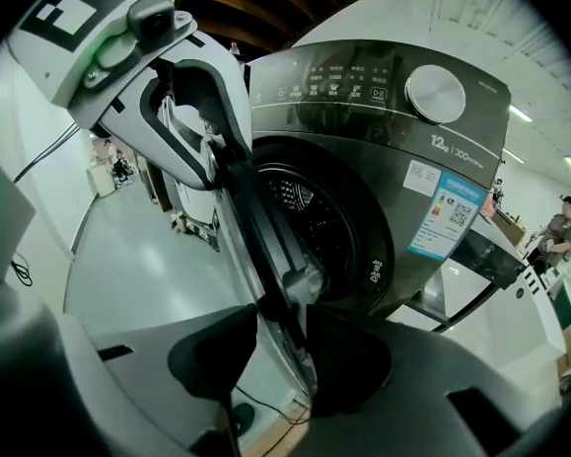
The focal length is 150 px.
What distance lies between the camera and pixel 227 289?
0.853 metres

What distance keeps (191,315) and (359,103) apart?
1152 mm

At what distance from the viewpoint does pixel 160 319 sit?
718 mm

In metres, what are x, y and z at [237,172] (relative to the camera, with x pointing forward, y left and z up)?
(0.106, 0.036, 0.043)

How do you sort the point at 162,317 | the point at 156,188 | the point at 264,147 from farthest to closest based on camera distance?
the point at 156,188, the point at 162,317, the point at 264,147

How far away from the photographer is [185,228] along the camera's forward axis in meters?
1.125

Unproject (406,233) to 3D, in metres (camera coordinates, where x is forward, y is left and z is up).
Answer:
(0.167, -0.159, -0.006)

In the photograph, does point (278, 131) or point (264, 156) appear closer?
point (278, 131)

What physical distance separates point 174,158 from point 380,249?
0.265 meters

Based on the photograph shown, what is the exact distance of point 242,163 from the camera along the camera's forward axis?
115 millimetres

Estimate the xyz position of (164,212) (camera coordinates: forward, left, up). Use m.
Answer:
(1.527, 1.494, 0.202)

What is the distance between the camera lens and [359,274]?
25.5 centimetres

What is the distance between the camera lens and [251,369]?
466 mm

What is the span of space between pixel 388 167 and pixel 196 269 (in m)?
1.161

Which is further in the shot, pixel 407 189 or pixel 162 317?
pixel 162 317

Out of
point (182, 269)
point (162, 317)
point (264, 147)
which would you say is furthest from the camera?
point (182, 269)

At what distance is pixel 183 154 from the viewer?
0.091 m

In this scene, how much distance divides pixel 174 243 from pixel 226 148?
1.411 m

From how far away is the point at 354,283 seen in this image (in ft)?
0.890

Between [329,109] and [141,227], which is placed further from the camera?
[141,227]

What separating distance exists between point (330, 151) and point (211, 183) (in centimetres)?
15.5

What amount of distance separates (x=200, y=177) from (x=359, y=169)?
0.177 m

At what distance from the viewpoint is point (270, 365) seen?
48.6 centimetres
